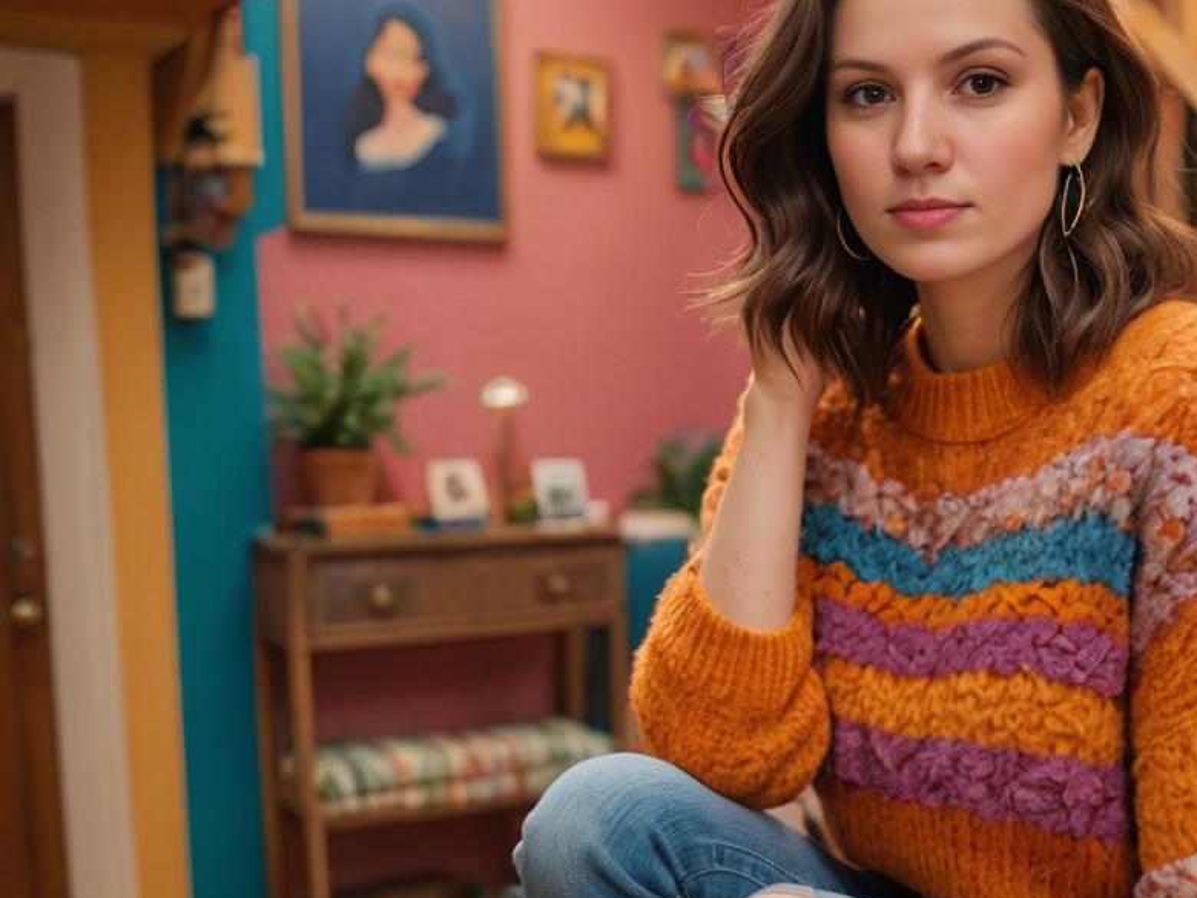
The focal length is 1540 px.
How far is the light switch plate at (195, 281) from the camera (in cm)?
279.3
